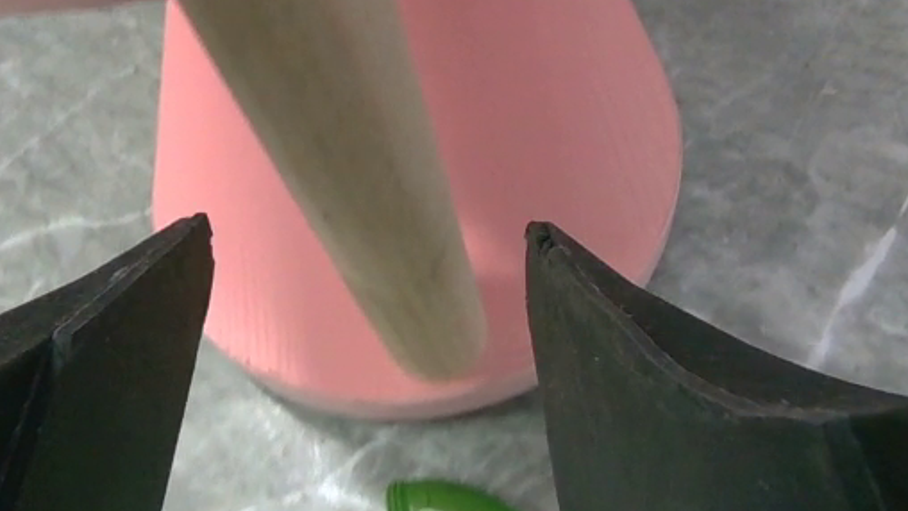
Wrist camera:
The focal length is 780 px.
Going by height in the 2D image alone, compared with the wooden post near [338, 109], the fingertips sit lower.
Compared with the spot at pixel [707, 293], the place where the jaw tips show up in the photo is higher.
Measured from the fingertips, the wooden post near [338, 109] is 3.4cm away.
